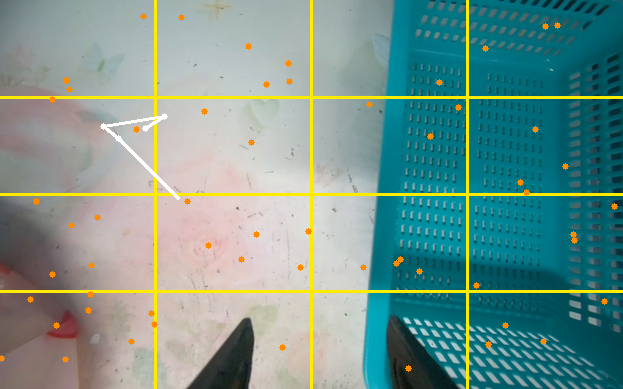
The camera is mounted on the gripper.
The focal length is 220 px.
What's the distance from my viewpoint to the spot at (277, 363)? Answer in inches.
about 9.0 inches
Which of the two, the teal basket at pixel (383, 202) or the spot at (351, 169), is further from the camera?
the spot at (351, 169)
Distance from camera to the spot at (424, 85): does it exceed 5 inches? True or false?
true
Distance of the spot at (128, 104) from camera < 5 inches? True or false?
false
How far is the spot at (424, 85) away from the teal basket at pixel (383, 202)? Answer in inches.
about 7.4 inches
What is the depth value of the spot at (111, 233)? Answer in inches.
about 9.3 inches
